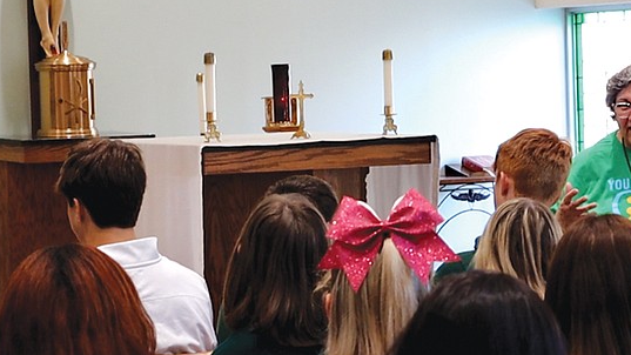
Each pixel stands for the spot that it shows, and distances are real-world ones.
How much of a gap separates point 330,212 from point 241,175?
2.00 meters

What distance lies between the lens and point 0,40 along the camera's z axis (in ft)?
27.1

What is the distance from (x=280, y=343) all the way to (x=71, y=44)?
5.82 metres

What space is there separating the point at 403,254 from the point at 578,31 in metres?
7.71

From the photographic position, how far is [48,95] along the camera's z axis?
25.9 feet

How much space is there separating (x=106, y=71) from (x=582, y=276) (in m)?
6.52

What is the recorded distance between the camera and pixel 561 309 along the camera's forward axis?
2340 mm

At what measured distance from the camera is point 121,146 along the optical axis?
370 centimetres

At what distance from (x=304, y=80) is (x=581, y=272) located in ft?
22.5

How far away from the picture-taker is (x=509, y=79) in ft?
31.8

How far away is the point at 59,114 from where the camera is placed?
7.86m

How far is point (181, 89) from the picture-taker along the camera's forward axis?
8694 millimetres

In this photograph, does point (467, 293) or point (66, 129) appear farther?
point (66, 129)

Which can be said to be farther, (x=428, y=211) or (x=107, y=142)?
(x=107, y=142)

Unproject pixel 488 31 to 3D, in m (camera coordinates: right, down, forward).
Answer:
(1.22, -1.03, 9.61)

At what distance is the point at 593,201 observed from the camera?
4.70 meters

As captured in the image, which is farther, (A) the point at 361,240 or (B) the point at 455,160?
(B) the point at 455,160

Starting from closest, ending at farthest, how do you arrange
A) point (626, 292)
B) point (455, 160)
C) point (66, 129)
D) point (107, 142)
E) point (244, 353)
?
point (626, 292) → point (244, 353) → point (107, 142) → point (66, 129) → point (455, 160)

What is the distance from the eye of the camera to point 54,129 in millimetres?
7839

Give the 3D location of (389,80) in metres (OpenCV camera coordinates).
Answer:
(0.35, -0.45, 6.39)

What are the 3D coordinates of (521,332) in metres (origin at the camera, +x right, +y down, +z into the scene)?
(0.21, 0.16, 1.40)

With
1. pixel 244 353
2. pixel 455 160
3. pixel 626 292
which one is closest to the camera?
pixel 626 292

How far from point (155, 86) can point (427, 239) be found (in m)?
6.36
